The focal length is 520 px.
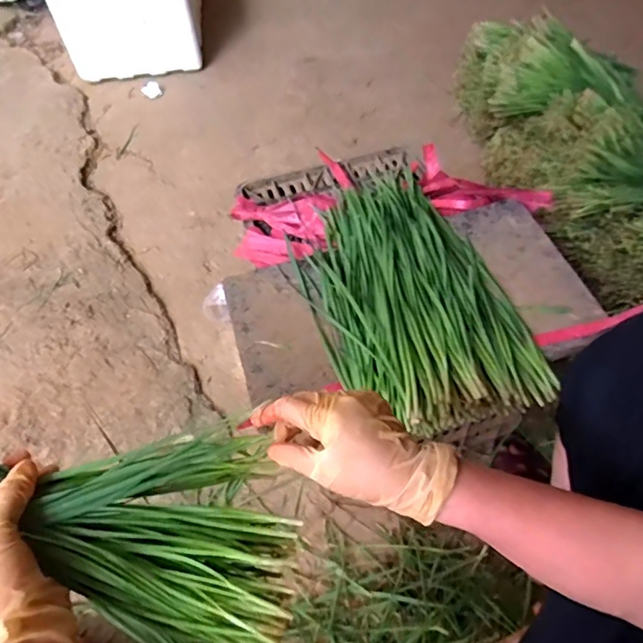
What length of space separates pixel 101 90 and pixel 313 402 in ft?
4.946

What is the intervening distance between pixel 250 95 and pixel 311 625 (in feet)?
4.380

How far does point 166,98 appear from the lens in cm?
150.0

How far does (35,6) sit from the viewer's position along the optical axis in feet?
6.079

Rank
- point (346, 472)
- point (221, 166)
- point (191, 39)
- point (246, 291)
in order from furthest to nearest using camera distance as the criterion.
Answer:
1. point (191, 39)
2. point (221, 166)
3. point (246, 291)
4. point (346, 472)

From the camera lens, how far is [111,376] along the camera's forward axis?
92.0 cm

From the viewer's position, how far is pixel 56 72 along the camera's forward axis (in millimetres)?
1592

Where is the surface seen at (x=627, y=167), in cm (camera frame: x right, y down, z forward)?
(49.8, -25.0, 83.9)

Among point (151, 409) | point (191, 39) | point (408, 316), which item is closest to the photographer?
point (408, 316)

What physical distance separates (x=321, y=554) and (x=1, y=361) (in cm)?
64.9

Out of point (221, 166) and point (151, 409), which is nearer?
point (151, 409)

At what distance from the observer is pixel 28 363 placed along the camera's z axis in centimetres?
91.3

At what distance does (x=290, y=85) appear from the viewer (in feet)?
4.876

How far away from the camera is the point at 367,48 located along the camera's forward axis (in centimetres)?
155.6

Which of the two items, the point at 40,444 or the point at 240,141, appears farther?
the point at 240,141

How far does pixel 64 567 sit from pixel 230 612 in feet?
0.367

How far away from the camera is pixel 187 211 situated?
1.222m

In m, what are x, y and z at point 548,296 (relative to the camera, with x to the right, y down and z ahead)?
(0.292, -0.032, 0.664)

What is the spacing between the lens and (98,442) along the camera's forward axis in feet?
2.719

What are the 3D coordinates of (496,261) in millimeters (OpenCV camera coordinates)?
(238, -81, 703)

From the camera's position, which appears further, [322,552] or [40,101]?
[40,101]

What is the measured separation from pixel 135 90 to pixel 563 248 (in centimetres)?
129.2

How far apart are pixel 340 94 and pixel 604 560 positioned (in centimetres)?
136.0
